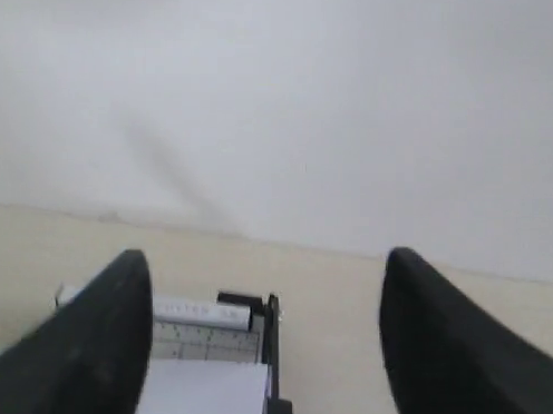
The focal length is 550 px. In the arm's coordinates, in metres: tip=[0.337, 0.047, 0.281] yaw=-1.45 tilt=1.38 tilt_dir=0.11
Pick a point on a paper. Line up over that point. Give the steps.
Paper: pixel (187, 394)
Going straight down, the gripper lands: below the picture
Offset right in the picture ≈ -0.026 m
Offset up in the picture ≈ 0.160 m
Picture right, in the arm's axes = (cos(yaw), sin(yaw)) = (cos(-1.45), sin(-1.45)) = (0.121, -0.993)
Picture up, in the arm's axes = (-sin(yaw), cos(yaw)) = (0.993, 0.121)
Move = offset right * picture right + offset up * picture up = -0.026 * (0.121, -0.993) + 0.160 * (0.993, 0.121) = (0.156, 0.045) m
New position = tip + move = (0.337, 0.047) + (0.156, 0.045) = (0.493, 0.092) m
Distance to move = sqrt(0.156^2 + 0.045^2) = 0.162 m
Lined up to begin with (within 0.02 m)? 0.162 >= 0.02, so no
